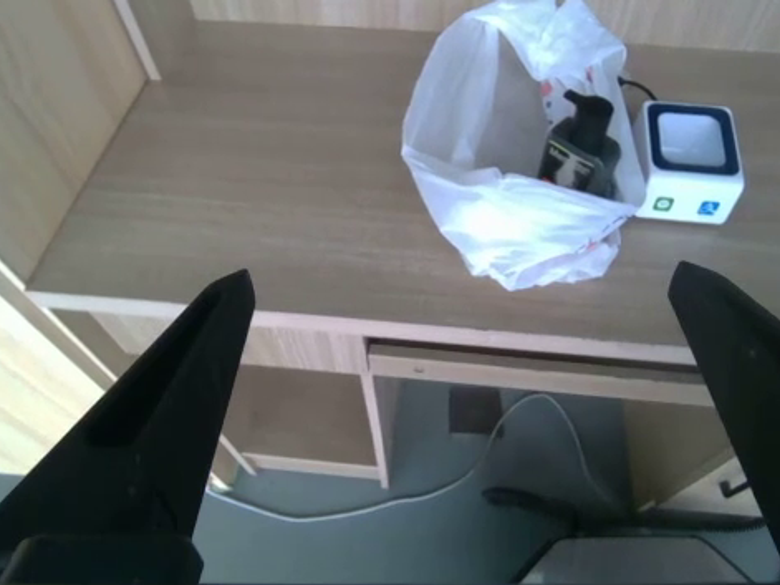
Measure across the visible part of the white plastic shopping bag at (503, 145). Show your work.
Real size ≈ 21.9 cm
Opposite edges: (405, 160), (631, 127)
Size in the image = √((631 - 405)² + (160 - 127)²) = 228 px
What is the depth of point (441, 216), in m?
0.466
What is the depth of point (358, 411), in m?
1.059
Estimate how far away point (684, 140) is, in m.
0.537
